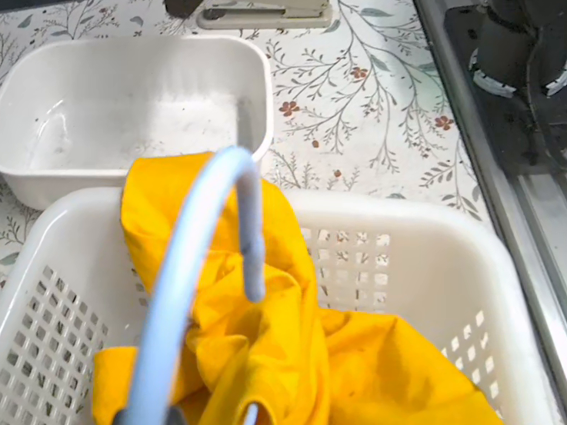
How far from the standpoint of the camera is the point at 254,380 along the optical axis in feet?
0.793

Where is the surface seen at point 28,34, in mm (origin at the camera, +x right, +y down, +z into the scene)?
(-344, -224, 624)

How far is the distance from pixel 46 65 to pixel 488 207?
39.7 centimetres

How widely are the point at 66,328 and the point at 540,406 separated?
0.795 feet

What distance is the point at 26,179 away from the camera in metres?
0.376

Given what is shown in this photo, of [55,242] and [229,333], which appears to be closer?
[229,333]

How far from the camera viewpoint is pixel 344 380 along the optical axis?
303mm

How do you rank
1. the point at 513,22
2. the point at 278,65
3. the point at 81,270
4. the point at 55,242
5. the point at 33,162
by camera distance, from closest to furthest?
the point at 55,242 < the point at 81,270 < the point at 513,22 < the point at 33,162 < the point at 278,65

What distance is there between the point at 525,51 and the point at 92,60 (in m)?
0.365

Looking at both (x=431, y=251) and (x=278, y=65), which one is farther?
(x=278, y=65)

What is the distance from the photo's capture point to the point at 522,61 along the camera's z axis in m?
0.453

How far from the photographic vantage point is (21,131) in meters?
0.448

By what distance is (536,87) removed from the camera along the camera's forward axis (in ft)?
1.521

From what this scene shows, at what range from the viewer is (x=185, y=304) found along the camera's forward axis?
80mm

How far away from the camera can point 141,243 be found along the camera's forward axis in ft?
0.992

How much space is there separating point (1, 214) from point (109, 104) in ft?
0.490

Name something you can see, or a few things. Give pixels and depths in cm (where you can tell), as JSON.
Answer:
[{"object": "pale-blue wire hanger", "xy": [168, 333]}, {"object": "white perforated plastic laundry basket", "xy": [477, 237], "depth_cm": 29.2}]

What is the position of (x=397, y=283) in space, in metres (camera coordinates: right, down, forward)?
(0.058, 0.036, 0.329)
